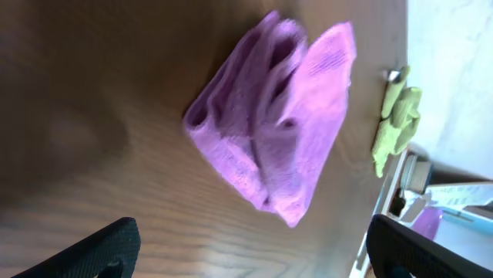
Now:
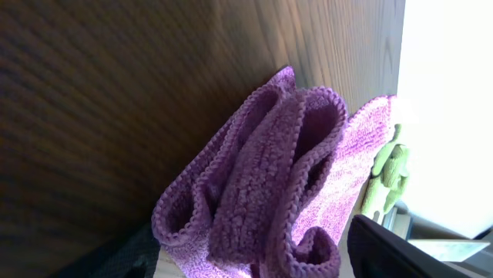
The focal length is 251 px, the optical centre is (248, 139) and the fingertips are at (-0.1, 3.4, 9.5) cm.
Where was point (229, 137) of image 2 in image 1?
[227, 66]
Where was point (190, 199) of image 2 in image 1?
[204, 107]
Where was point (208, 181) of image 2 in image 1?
[217, 97]
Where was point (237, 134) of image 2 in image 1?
[232, 63]
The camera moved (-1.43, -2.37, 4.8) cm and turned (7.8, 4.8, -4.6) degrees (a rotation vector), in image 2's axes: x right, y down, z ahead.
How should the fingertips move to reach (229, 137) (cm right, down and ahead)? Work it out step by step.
In image 1: (227, 66)
Lens distortion: small
Corrected for the turn = (227, 66) rotated by (-7.8, -4.8, 4.6) degrees = (211, 99)
Disparity in y = 99 - 137 = -38 px
Pixels from centre = 99 - 139 = -40 px
Depth = (focal length · move down - pixels from centre · move ahead) / disparity = (251 · (-2.37) - (-40) · 4.8) / (-38) = (-594.87 - (-192)) / (-38) = -402.87 / (-38) = 10.6 cm
Right of the camera = (x - centre x) · depth / focal length = (229 - 248) · 10.6 / 251 = -0.8 cm
Down from the camera = (y - centre y) · depth / focal length = (137 - 139) · 10.6 / 251 = -0.1 cm
From the fingertips = (right, down, depth) - fingertips = (-0.8, -0.1, 10.6) - (-0.1, 3.4, 9.5) = (-0.7, -3.5, 1.1) cm
Between the fingers? no
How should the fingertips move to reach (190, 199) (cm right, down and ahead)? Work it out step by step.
In image 1: (204, 107)
Lens distortion: small
Corrected for the turn = (204, 107) rotated by (-7.8, -4.8, 4.6) degrees = (184, 137)
Disparity in y = 137 - 199 = -62 px
Pixels from centre = 137 - 139 = -2 px
Depth = (focal length · move down - pixels from centre · move ahead) / disparity = (251 · (-2.37) - (-2) · 4.8) / (-62) = (-594.87 - (-9.6)) / (-62) = -585.27 / (-62) = 9.4 cm
Right of the camera = (x - centre x) · depth / focal length = (190 - 248) · 9.4 / 251 = -2.2 cm
Down from the camera = (y - centre y) · depth / focal length = (199 - 139) · 9.4 / 251 = 2.2 cm
From the fingertips = (right, down, depth) - fingertips = (-2.2, 2.2, 9.4) - (-0.1, 3.4, 9.5) = (-2.1, -1.2, -0.1) cm
Between the fingers? maybe
